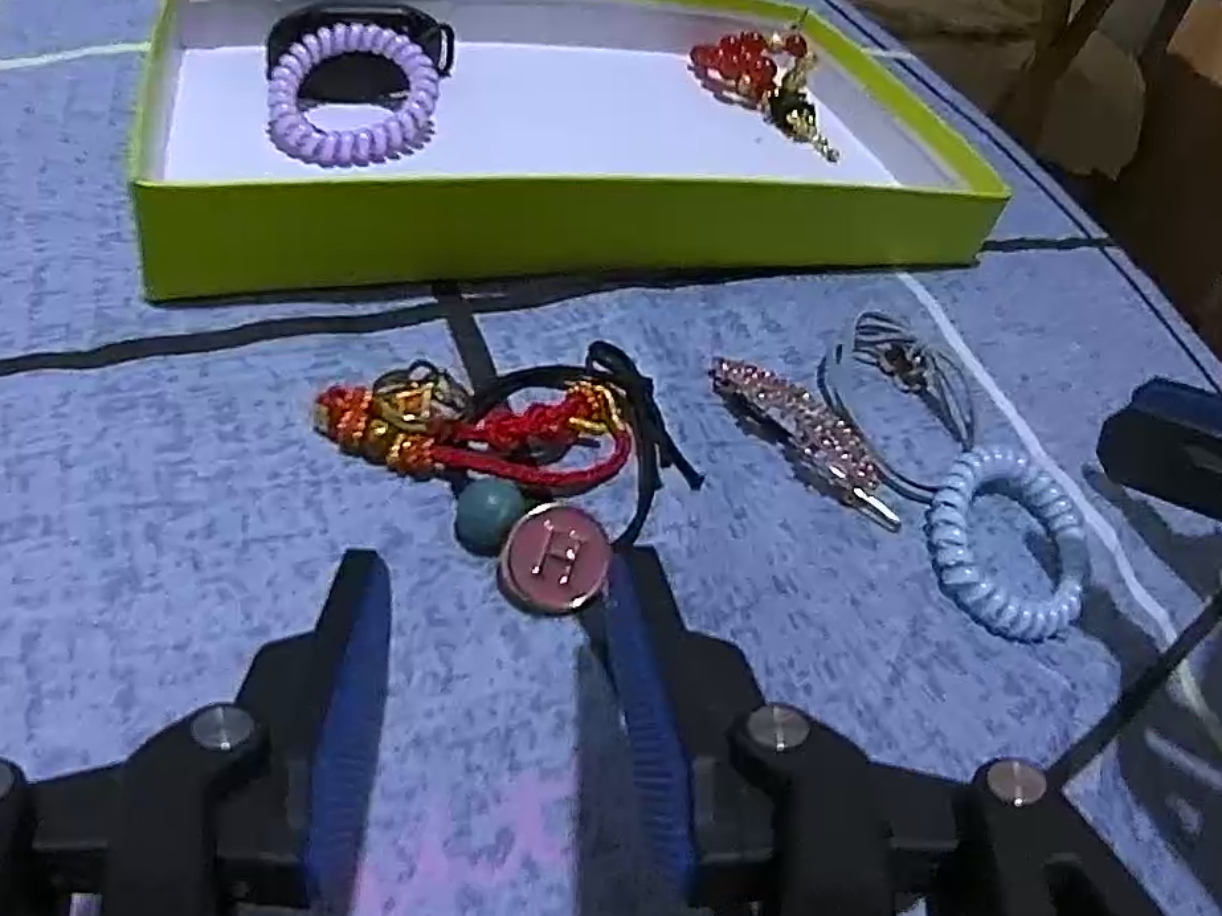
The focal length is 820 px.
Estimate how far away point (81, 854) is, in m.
0.061
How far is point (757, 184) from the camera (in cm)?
20.5
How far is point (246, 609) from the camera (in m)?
0.137
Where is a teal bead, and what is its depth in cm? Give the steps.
Position in the image: (487, 506)
Opposite edges: (462, 546), (507, 480)
Apparent size = √((507 − 462)² + (546 − 480)²) = 80 px
Physical size ≈ 1.5 cm
Depth = focal length × physical size ÷ apparent size = 820 × 1.5 ÷ 80 = 15.4 cm
